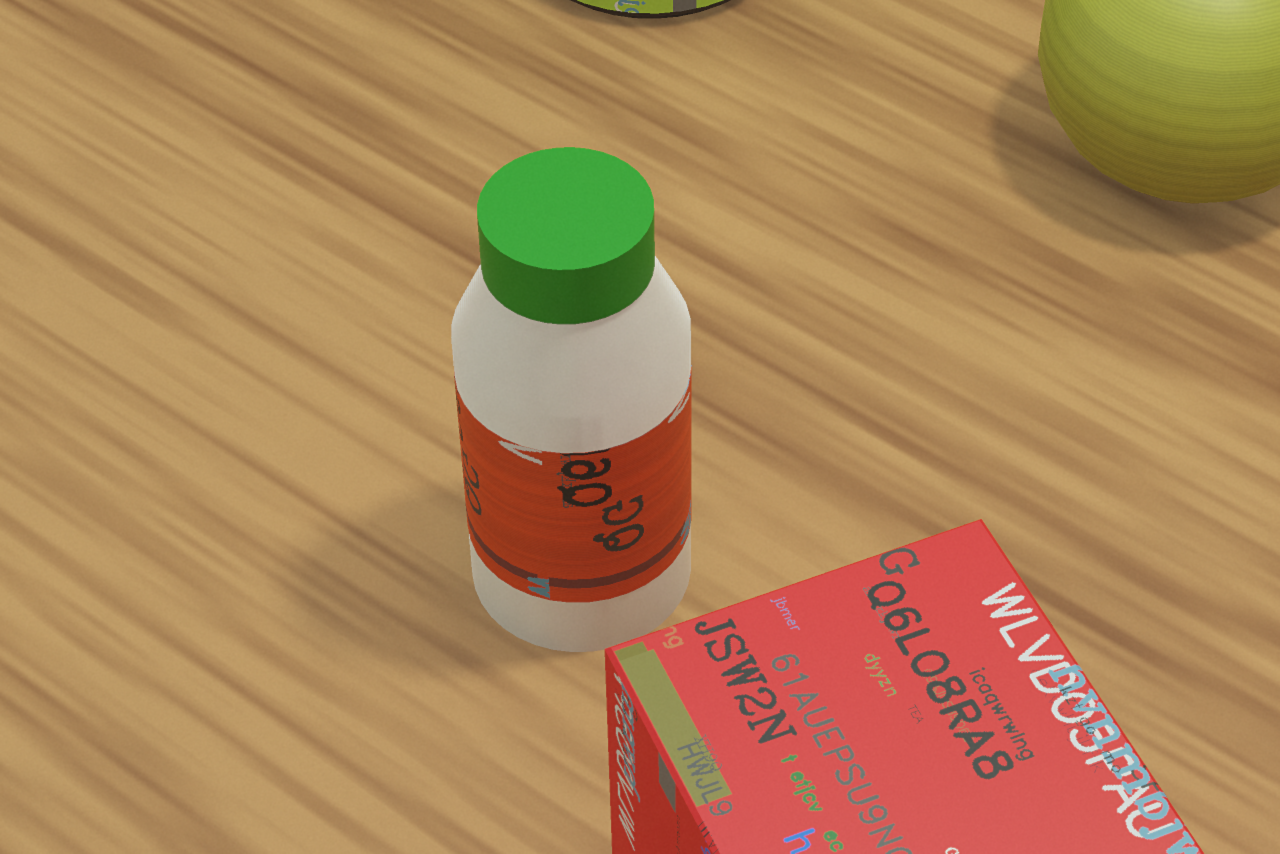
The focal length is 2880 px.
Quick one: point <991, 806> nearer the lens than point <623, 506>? yes
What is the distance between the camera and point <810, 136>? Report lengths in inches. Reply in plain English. Its depth is about 25.1 in.
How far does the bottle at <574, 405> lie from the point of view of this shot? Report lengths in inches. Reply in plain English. Around 19.4 in.
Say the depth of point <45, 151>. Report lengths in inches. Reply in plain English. It's roughly 25.1 in from the lens.
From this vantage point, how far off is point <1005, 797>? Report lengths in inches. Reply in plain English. Close to 16.7 in.
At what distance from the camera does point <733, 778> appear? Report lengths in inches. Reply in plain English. That's 16.9 in.
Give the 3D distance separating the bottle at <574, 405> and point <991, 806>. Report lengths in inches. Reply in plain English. It's about 4.3 in.
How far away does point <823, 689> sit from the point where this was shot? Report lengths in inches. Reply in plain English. Point <823, 689> sits about 17.3 in away.
